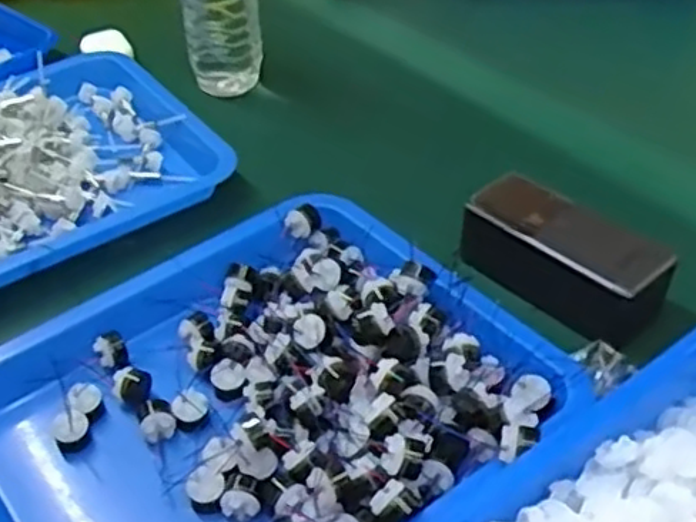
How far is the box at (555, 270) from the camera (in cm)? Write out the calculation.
Edges: (463, 211), (660, 309)
Real span ≈ 14.3 cm
Apparent span = √((660 - 463)² + (309 - 211)²) = 220 px
Focal length ≈ 840 px
Distance from the camera = focal length · real span / apparent span = 840 · 14.3 / 220 = 54.6 cm
